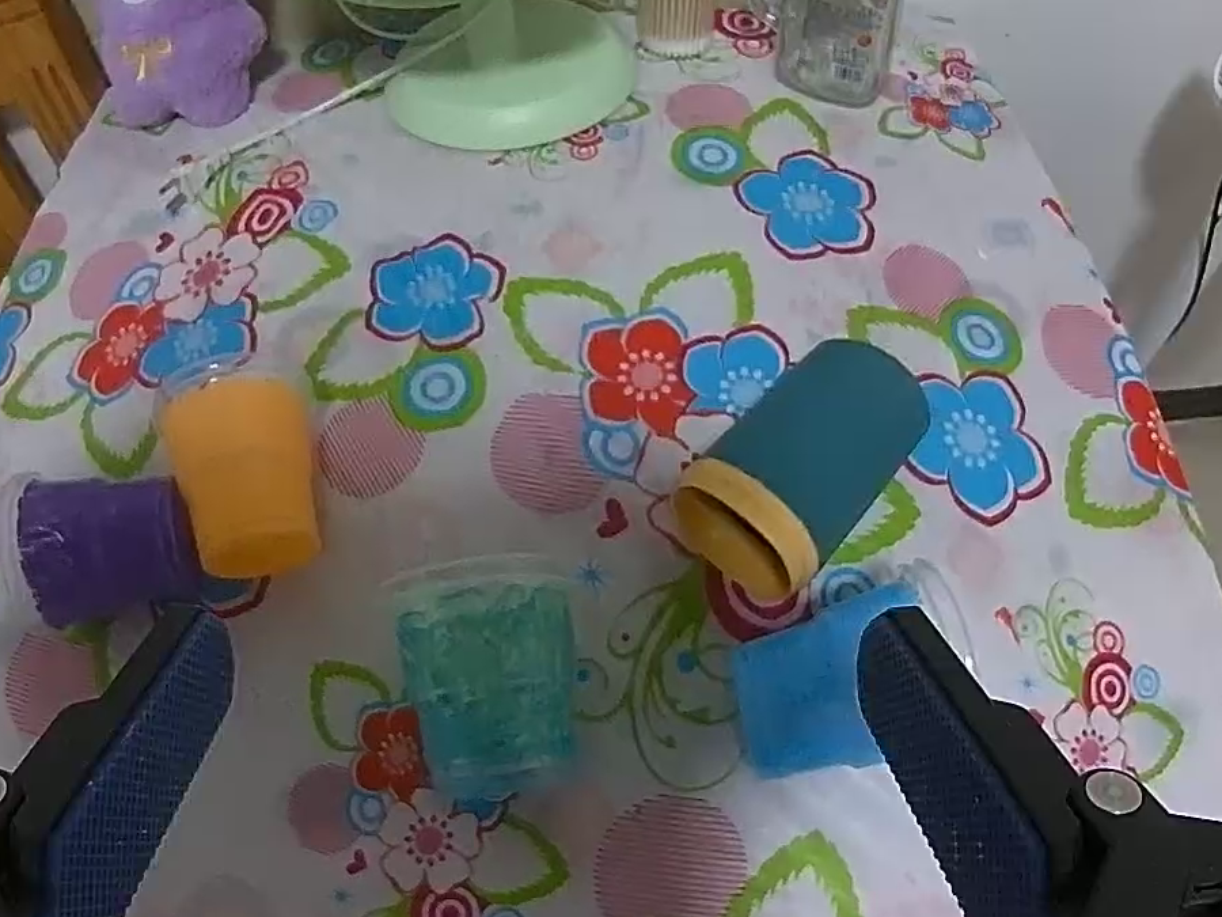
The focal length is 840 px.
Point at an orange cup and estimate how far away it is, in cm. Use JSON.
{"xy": [236, 434], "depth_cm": 33.6}
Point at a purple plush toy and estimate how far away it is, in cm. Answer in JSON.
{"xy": [177, 23], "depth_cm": 50.6}
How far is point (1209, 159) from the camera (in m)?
0.69
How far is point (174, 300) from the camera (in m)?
0.47
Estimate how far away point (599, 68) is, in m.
0.53
